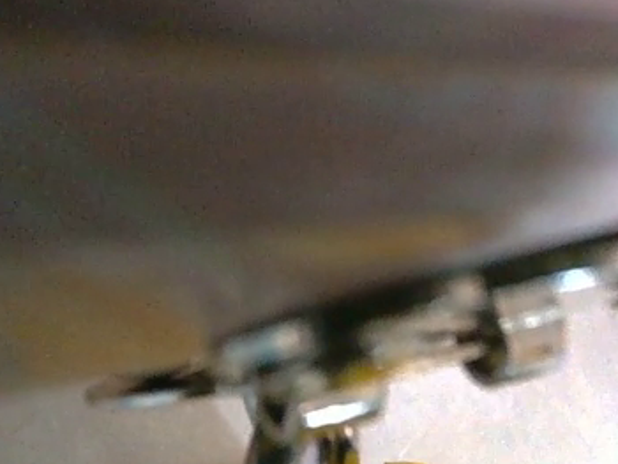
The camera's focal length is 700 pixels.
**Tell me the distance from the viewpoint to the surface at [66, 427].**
8.6 centimetres

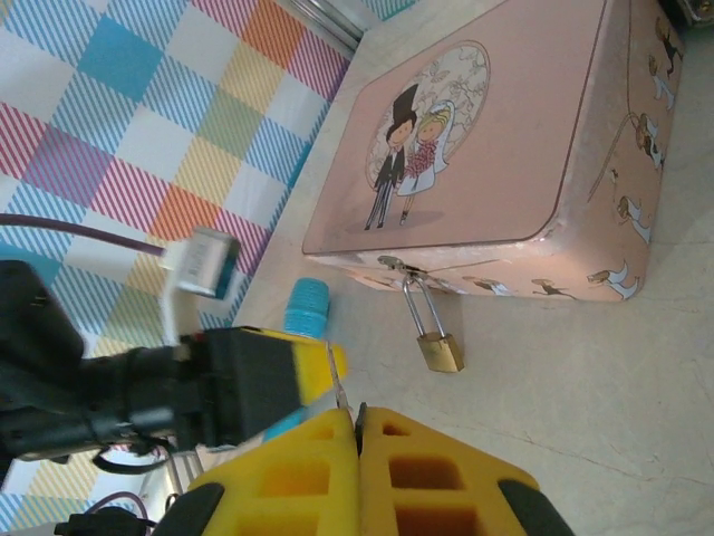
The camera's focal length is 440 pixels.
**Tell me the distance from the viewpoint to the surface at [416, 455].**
7.1 centimetres

